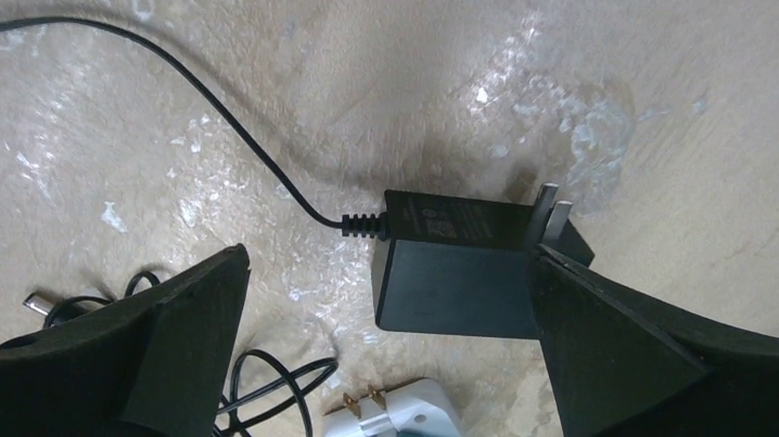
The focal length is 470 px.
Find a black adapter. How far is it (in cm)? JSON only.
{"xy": [452, 258], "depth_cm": 15.6}
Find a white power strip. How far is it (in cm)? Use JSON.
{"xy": [411, 410], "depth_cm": 21.6}
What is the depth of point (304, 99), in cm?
15.9
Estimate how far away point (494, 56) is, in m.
0.16
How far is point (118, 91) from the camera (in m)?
0.15
